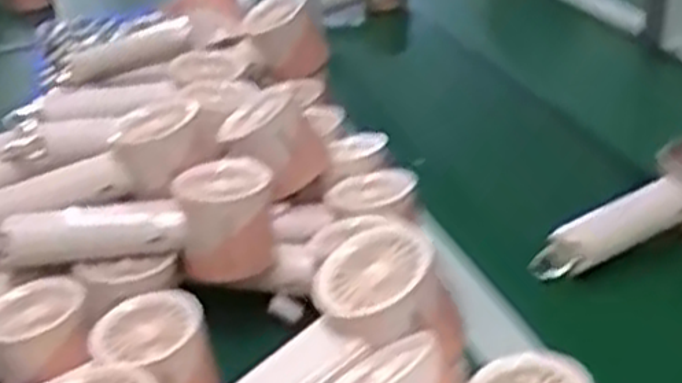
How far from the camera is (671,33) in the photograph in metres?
1.173

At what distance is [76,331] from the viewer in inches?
23.12

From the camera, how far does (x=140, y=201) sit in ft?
2.206

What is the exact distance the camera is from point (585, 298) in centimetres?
74.6

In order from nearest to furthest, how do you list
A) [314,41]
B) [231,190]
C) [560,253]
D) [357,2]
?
1. [231,190]
2. [560,253]
3. [314,41]
4. [357,2]

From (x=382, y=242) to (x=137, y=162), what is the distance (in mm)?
233

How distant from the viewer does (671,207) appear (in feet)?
2.466

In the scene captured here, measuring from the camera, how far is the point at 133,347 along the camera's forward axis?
587mm

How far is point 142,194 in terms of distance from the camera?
67.7 cm

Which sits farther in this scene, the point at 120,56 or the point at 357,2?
the point at 357,2

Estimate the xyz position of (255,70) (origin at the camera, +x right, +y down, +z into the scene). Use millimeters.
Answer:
(-77, -110, 898)

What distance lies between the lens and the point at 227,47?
0.915m

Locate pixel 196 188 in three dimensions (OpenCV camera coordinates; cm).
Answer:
(-9.6, -0.2, 65.6)

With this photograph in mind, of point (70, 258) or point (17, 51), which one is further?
point (17, 51)

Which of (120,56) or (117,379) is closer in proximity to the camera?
(117,379)

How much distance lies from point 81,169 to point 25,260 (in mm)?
83

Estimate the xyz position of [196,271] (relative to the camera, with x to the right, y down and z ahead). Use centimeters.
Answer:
(-9.5, 5.3, 65.5)

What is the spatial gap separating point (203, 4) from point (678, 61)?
1.912ft

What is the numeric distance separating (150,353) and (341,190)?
21.9cm

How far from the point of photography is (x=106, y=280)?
64.4cm

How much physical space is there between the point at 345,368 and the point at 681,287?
0.368m

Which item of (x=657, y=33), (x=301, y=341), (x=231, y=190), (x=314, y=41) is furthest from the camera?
(x=657, y=33)

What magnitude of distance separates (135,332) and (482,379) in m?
0.210
